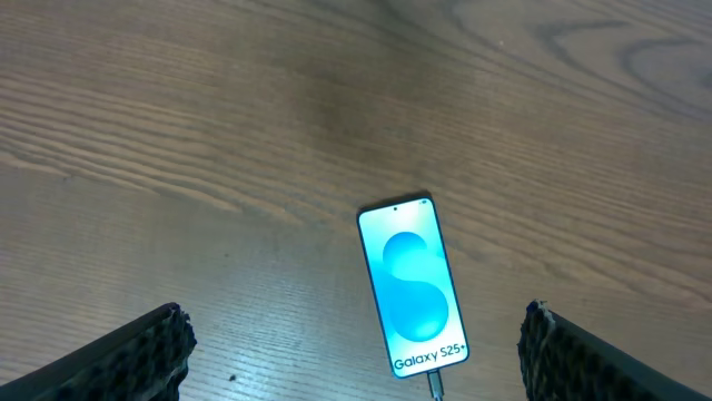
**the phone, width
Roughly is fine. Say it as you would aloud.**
Three inches.

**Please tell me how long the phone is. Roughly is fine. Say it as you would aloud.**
Six inches.

